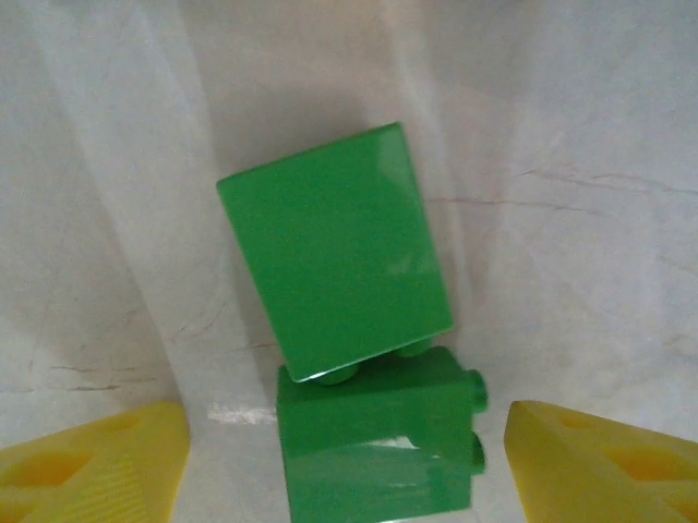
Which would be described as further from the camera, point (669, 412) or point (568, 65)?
point (669, 412)

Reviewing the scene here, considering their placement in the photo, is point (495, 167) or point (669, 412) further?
point (669, 412)

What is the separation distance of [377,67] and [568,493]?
81 millimetres

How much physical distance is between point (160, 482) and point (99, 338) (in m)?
0.03

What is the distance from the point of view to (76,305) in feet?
0.28

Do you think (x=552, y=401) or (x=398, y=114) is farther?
(x=552, y=401)

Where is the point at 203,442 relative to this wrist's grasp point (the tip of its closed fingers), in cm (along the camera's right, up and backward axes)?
(-3.2, -0.5, -0.3)

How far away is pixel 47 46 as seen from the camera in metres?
0.07

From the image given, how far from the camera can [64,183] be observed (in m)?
0.08

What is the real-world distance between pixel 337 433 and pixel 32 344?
6.4 centimetres

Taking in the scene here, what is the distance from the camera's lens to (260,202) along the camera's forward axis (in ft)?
0.23

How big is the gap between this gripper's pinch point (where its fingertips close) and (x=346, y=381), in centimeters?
1.5

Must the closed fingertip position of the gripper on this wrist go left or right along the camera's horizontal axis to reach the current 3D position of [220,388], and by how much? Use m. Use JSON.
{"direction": "left", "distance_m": 0.027}

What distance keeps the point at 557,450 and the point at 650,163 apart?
0.06m

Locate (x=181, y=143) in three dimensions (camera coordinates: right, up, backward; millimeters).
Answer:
(-30, 22, -79)

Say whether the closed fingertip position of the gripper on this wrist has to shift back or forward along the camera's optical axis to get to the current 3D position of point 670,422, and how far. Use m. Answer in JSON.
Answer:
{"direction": "forward", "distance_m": 0.018}

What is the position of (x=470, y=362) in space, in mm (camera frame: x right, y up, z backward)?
(30, -23, -99)

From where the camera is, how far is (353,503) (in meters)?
0.09

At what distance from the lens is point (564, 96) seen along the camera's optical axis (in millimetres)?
86

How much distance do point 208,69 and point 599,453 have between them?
9.2 cm

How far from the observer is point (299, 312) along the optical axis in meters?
0.07

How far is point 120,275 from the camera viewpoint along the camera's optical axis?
84mm

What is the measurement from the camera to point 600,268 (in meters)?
0.10

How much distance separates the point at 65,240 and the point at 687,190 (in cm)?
13.1

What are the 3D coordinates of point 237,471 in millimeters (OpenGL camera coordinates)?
(-24, -48, -98)
